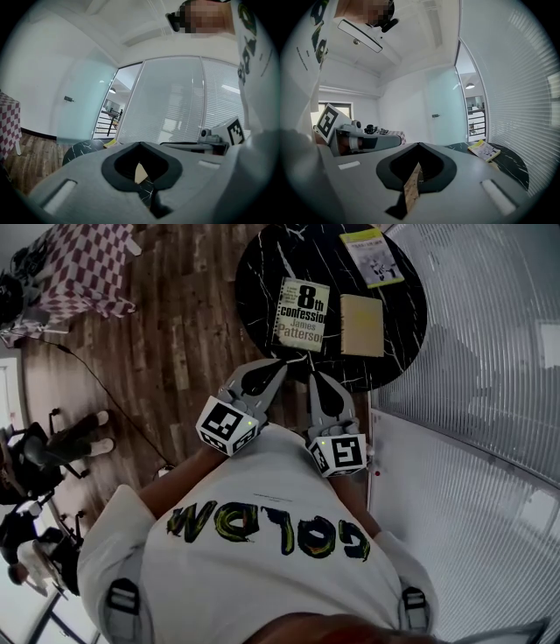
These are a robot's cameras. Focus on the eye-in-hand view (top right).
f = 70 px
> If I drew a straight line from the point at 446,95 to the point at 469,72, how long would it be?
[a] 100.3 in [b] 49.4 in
[b]
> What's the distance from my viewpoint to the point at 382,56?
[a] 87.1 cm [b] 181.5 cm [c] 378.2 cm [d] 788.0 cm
[b]
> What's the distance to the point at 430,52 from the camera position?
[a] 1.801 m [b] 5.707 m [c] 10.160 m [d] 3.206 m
[a]
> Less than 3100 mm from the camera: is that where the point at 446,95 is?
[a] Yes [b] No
[a]
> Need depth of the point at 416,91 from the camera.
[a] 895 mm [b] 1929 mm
[b]
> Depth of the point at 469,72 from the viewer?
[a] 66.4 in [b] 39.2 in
[a]
